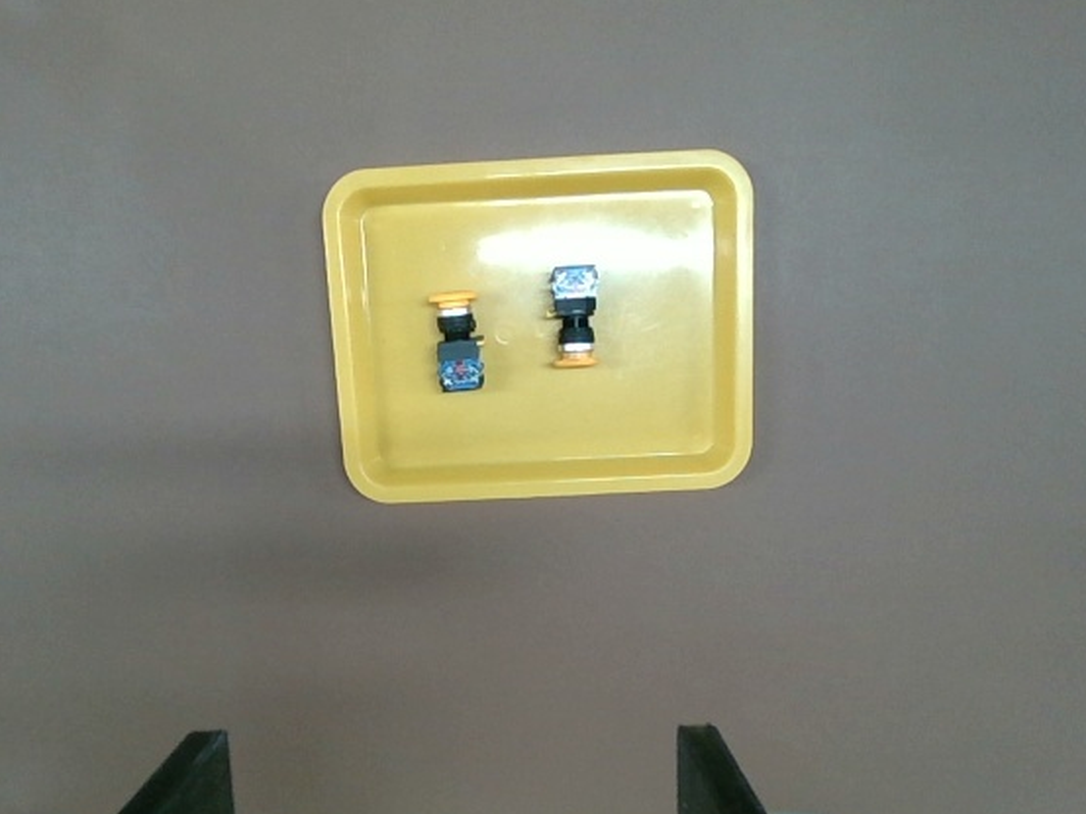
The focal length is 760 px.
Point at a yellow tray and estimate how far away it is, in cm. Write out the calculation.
Position in the image: (653, 418)
Edges: (333, 338), (750, 317)
Size in the image = √((750 − 333)² + (338 − 317)²) = 418 px
Physical size ≈ 33.3 cm
Depth = focal length × physical size ÷ size in the image = 760 × 33.3 ÷ 418 = 60.5 cm
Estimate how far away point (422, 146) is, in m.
0.603
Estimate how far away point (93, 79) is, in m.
0.600
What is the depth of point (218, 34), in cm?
59.2
